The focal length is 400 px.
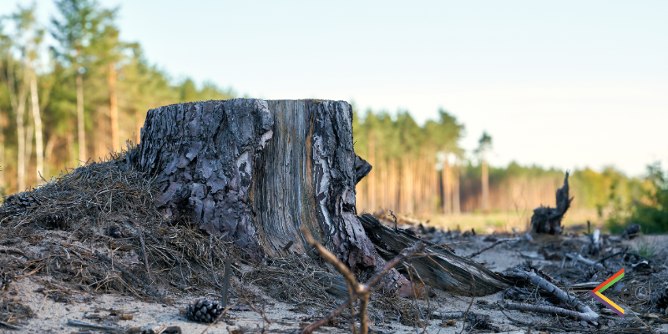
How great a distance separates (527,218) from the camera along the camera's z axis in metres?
8.66

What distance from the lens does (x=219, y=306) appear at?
2.61 metres

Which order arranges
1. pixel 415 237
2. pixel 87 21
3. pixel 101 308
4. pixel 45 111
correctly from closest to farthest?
pixel 101 308 < pixel 415 237 < pixel 87 21 < pixel 45 111

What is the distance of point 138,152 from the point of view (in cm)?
425

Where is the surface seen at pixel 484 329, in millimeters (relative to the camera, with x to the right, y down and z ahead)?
(1127, 1214, 2973)

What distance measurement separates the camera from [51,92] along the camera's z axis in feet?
91.7

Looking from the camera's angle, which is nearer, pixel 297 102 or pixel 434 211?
pixel 297 102

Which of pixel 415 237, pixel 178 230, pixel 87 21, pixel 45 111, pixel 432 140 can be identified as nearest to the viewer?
pixel 178 230

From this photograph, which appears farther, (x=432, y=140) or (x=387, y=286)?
(x=432, y=140)

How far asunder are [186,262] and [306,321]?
4.00 feet

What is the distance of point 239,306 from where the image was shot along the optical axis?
2.87 meters

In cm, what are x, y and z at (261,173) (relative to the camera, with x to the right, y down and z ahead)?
(-70, 6, 387)

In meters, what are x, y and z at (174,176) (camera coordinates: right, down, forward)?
(-1.50, 0.09, 3.72)

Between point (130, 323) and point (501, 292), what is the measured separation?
11.3 ft

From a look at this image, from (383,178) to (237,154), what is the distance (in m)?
44.4

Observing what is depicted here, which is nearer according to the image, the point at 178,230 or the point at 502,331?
the point at 502,331

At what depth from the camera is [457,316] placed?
10.5 feet

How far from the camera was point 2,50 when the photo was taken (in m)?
25.8

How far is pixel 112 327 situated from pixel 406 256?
1.71 meters

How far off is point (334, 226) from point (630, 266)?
4.19 m

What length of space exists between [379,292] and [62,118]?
31728 millimetres

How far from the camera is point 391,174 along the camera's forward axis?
164ft

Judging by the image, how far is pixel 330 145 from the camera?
3875mm
